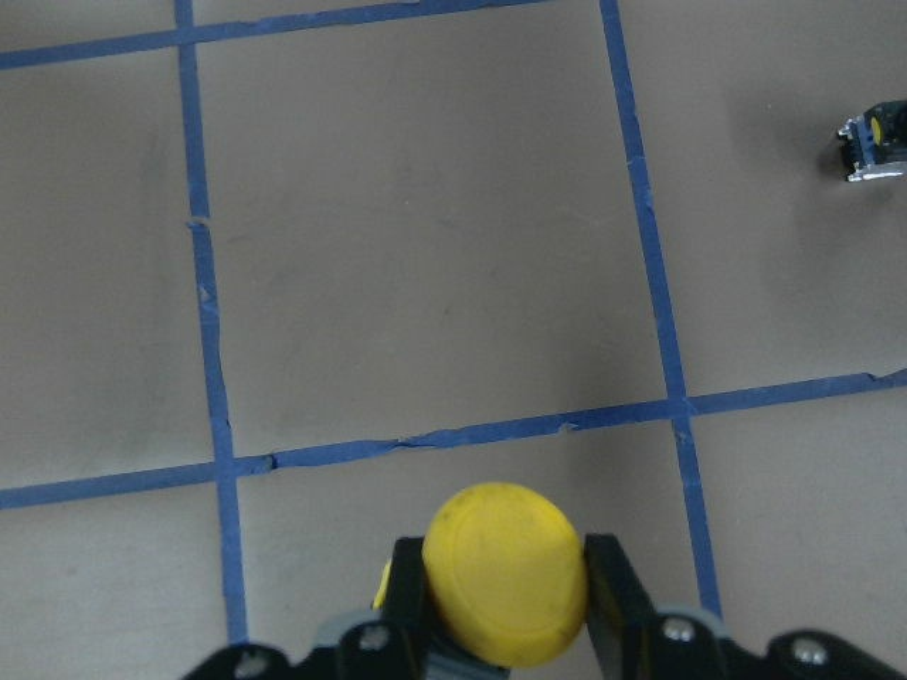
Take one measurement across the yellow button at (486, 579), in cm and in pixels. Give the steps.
True span ≈ 3.5 cm
Edge pixels: (432, 591), (583, 558)
Span in pixels = √((583 - 432)² + (591 - 558)²) = 155 px
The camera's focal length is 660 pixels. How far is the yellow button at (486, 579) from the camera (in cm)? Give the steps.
Distance = focal length · true span / span in pixels = 660 · 3.5 / 155 = 14.9 cm
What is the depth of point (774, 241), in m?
0.356
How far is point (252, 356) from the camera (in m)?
0.346
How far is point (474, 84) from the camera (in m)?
0.364
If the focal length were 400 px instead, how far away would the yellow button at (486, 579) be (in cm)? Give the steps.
Distance = focal length · true span / span in pixels = 400 · 3.5 / 155 = 9.0 cm
